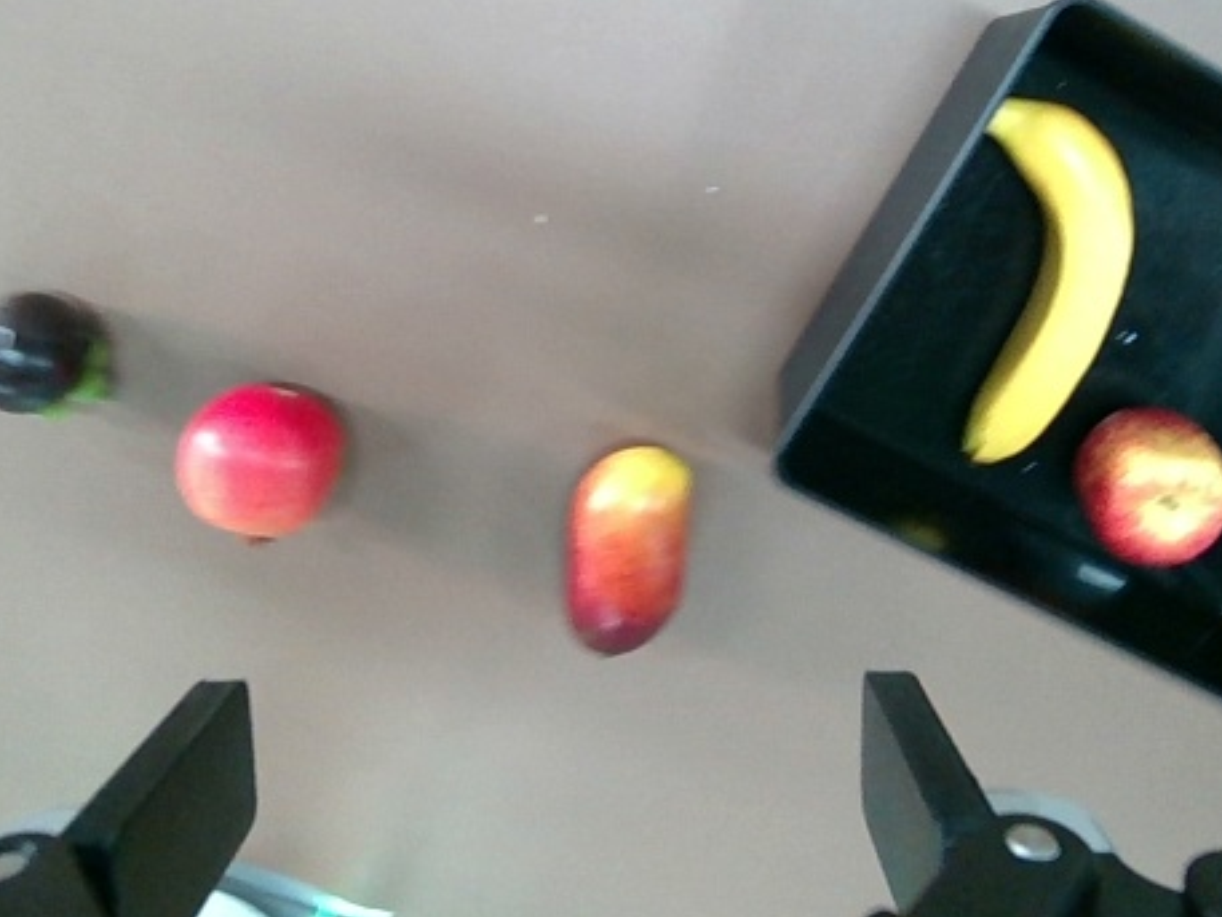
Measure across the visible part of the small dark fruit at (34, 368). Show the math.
Real size ≈ 6.2 cm
Opposite edges: (34, 292), (34, 413)
Size in the image = 413 − 292 = 121 px
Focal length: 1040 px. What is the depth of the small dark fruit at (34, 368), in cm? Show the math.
Distance = focal length × real size / size in the image = 1040 × 6.2 / 121 = 53.3 cm
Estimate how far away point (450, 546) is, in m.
0.597
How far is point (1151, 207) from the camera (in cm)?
52.3
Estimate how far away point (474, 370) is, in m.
0.563
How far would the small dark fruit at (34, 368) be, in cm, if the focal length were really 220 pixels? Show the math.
Distance = focal length × real size / size in the image = 220 × 6.2 / 121 = 11.3 cm
